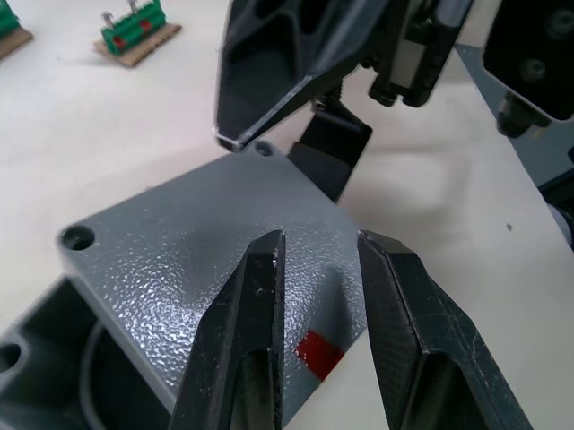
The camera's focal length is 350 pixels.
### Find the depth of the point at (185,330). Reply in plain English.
The point at (185,330) sits 9 cm from the camera.

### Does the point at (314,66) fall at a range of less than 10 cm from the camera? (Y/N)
Y

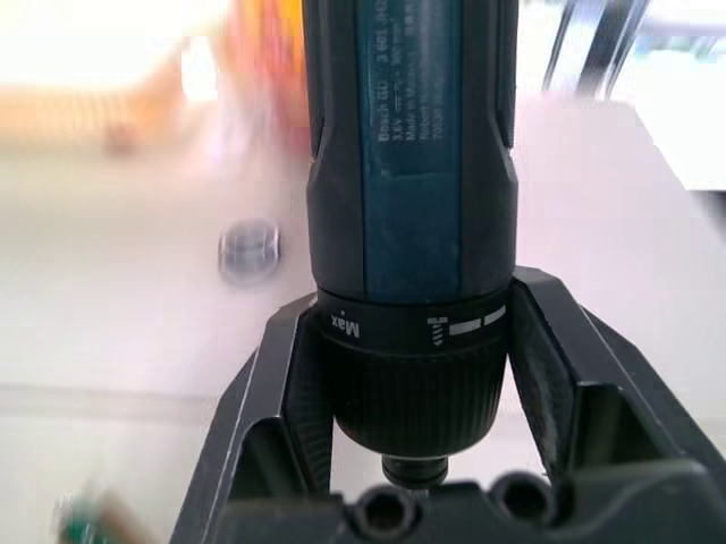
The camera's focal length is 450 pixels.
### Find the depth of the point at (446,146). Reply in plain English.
The point at (446,146) sits 6 cm from the camera.

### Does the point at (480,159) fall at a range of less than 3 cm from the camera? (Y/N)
N

